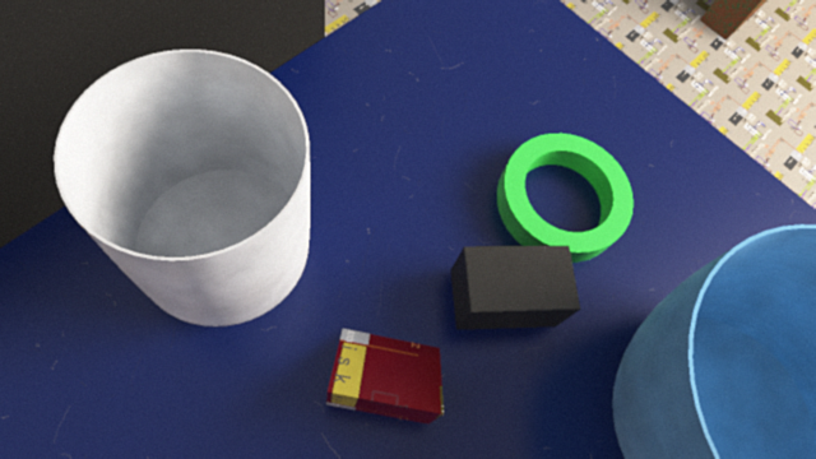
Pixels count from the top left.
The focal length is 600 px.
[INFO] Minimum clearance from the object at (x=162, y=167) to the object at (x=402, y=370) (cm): 4.9
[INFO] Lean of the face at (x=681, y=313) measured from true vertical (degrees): 1
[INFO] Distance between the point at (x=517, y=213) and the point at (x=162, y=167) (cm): 27.3
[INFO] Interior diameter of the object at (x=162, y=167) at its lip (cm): 13.1
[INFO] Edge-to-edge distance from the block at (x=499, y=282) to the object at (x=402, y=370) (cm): 1.9
